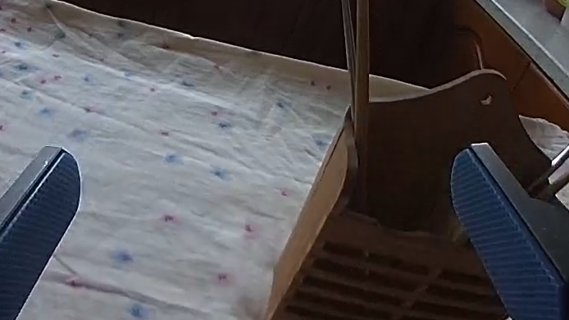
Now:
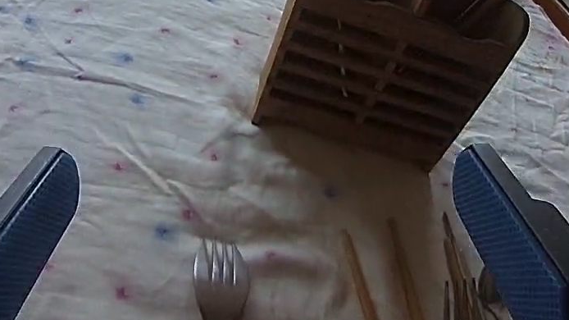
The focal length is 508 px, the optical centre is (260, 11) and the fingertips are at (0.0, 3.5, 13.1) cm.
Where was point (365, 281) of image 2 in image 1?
out of view
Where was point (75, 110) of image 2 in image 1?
out of view
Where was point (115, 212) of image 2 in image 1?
out of view
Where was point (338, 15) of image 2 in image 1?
[365, 245]
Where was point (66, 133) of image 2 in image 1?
out of view
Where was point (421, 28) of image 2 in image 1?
[458, 255]
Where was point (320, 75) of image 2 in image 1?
[342, 296]
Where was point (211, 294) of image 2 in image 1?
out of view
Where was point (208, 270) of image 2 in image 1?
out of view
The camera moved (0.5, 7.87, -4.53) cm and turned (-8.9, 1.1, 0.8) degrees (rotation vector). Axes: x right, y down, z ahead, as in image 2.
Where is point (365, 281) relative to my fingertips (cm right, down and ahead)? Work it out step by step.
Same point in image 1: out of view, so can't triangulate
Estimated depth ≈ 25.5 cm
Right of the camera ≈ 6.0 cm
Down from the camera ≈ 15.4 cm
Offset = (right, down, depth) - fingertips = (6.0, 15.4, 25.5) - (0.0, 3.5, 13.1) = (6.0, 11.9, 12.4) cm
Is that point where the fingertips would close? no
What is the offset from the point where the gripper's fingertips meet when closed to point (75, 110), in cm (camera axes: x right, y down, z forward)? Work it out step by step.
Same point in image 1: out of view, so can't triangulate
Estimated depth ≈ 29.8 cm
Right of the camera ≈ -11.6 cm
Down from the camera ≈ 6.2 cm
Offset = (right, down, depth) - fingertips = (-11.6, 6.2, 29.8) - (0.0, 3.5, 13.1) = (-11.6, 2.7, 16.7) cm
Is that point where the fingertips would close? no
